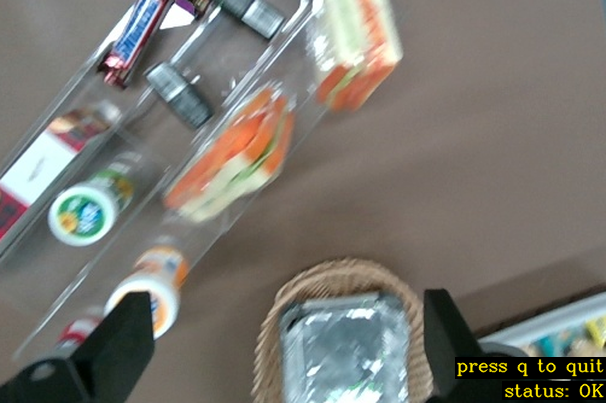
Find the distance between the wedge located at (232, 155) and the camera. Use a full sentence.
The camera is separated from the wedge located at (232, 155) by 0.368 m.
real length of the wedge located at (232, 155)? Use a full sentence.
The longest visible dimension of the wedge located at (232, 155) is 0.146 m.
